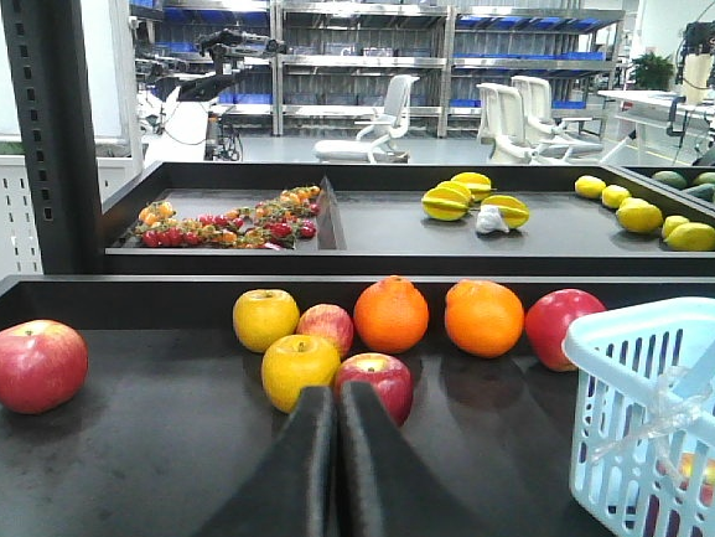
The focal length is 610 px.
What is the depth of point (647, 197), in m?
1.38
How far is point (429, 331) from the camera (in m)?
0.83
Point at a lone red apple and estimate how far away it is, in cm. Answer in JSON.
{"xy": [35, 365], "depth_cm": 59.0}
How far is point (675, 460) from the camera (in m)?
0.40
